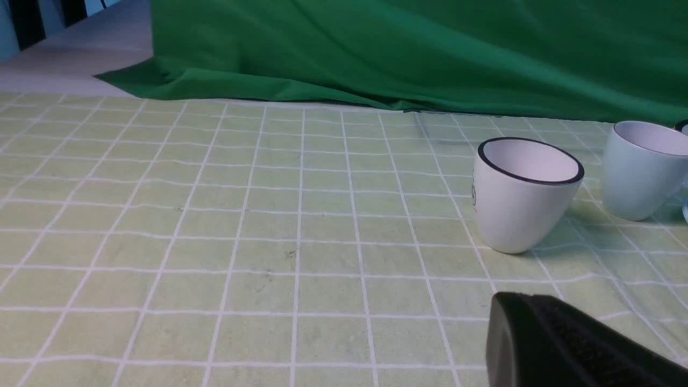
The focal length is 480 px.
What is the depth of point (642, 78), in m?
0.636
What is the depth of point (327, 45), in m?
0.606
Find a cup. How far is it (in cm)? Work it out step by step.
Pixel: (639, 169)
Edges: (644, 122), (644, 218)
Size in pixels = 218 - 122 = 96 px
True size ≈ 9.1 cm
Distance = focal length * true size / size in pixels = 480 * 9.1 / 96 = 45.5 cm
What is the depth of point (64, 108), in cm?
54.9
